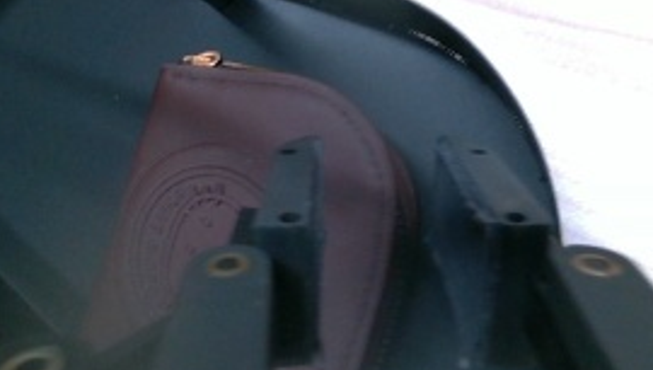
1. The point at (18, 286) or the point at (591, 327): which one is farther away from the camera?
point at (18, 286)
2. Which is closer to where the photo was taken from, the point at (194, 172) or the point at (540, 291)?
point at (540, 291)
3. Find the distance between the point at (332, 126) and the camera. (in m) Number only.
0.12
